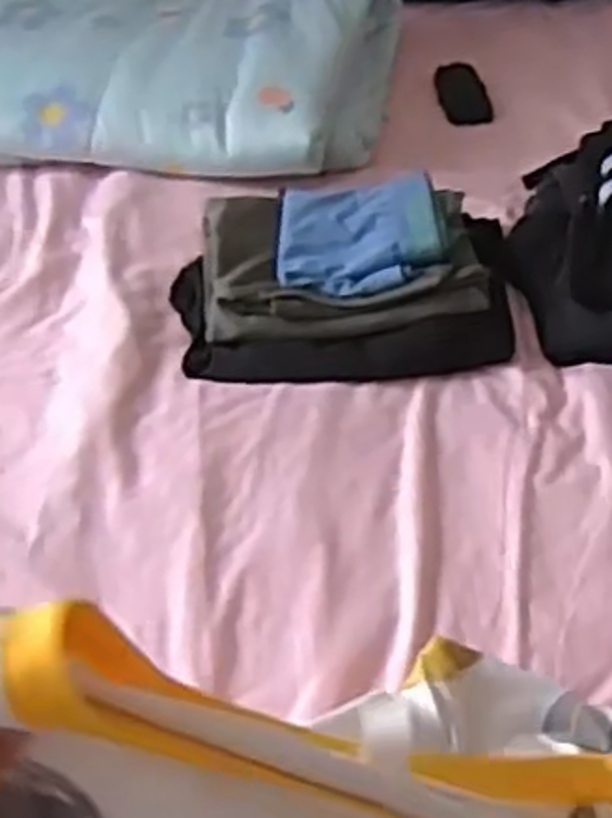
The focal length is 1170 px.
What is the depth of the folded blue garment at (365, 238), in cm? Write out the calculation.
Endpoints: (275, 253), (452, 231)
Physical size ≈ 15.4 cm
Size in pixels = sqrt((452 - 275)^2 + (253 - 231)^2) = 178 px
Depth = focal length * physical size / size in pixels = 1170 * 15.4 / 178 = 101.2 cm
